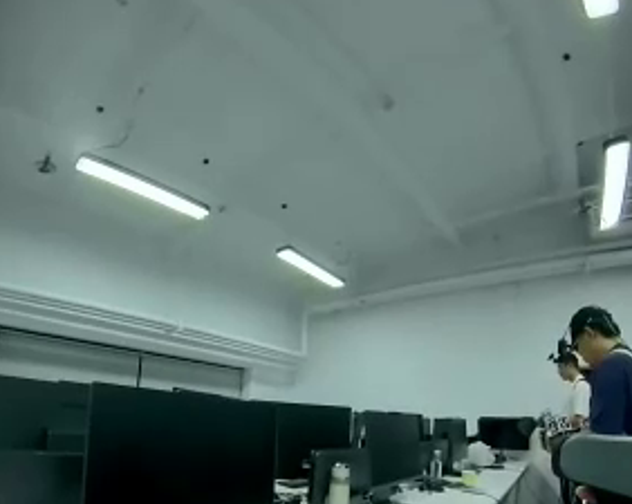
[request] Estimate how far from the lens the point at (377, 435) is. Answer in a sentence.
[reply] Measured from the camera, the point at (377, 435) is 128 centimetres away.
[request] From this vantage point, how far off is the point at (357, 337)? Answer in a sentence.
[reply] The estimated depth of the point at (357, 337) from the camera is 522 centimetres.
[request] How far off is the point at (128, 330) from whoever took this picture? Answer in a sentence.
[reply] From the viewpoint of this photo, the point at (128, 330) is 334 centimetres away.
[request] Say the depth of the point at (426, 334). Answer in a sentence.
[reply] The range from the camera to the point at (426, 334) is 467 centimetres.
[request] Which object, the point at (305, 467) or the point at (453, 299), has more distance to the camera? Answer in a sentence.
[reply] Measured from the camera, the farther of the point at (305, 467) and the point at (453, 299) is the point at (453, 299).
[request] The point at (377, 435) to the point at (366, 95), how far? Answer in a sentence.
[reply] The distance separating the point at (377, 435) and the point at (366, 95) is roughly 249 centimetres.
